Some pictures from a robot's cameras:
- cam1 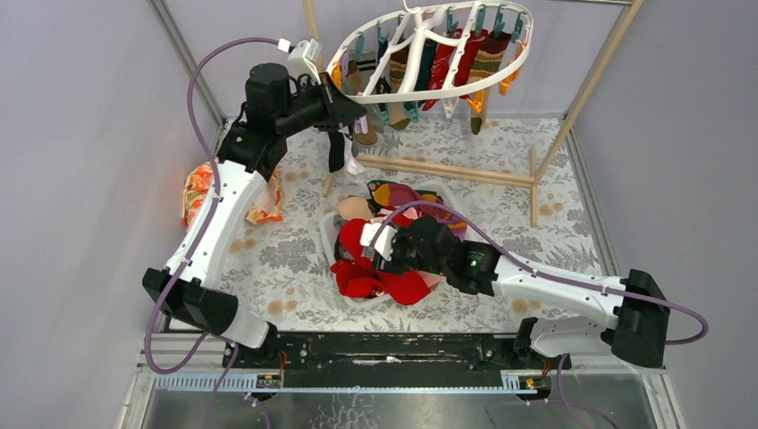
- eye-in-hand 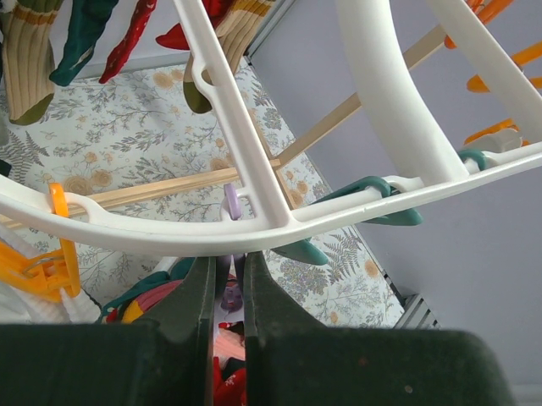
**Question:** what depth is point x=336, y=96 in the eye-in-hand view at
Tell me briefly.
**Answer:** Around 83.0 centimeters.

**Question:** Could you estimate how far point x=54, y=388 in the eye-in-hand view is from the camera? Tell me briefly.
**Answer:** About 2.9 centimeters from the camera.

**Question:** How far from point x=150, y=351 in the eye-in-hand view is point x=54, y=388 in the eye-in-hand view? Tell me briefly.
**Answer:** Just about 0.9 centimeters.

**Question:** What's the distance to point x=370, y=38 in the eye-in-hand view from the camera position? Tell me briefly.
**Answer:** Somewhere near 16.9 centimeters.

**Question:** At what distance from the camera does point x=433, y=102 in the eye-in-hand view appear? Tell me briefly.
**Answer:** Its depth is about 71.2 centimeters.

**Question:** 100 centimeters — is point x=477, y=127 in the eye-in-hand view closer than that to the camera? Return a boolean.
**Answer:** True

